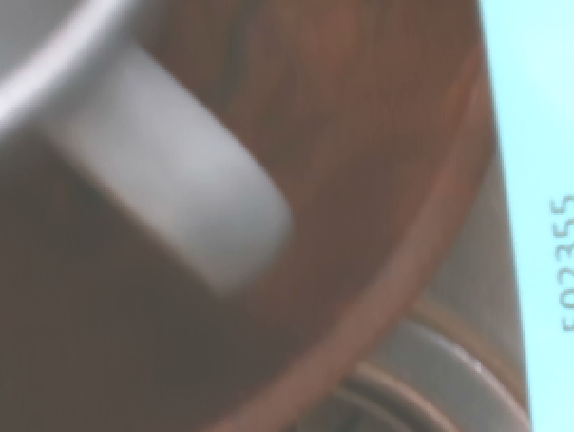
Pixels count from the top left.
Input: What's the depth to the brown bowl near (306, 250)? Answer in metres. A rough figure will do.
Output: Somewhere near 0.17 metres.
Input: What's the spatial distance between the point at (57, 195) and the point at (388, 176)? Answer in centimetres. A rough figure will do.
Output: About 6 centimetres apart.
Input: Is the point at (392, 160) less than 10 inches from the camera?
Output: Yes
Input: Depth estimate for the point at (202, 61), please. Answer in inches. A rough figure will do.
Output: It's roughly 8 inches from the lens.
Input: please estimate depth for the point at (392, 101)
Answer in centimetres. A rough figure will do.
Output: About 17 centimetres.
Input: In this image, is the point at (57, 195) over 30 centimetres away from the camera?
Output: No
